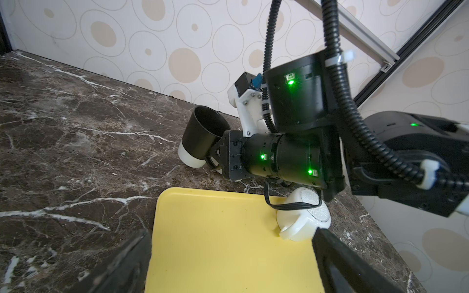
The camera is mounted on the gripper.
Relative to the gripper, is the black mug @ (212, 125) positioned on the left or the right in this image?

left

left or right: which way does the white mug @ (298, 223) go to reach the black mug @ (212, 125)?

left

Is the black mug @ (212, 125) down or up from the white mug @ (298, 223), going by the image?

up

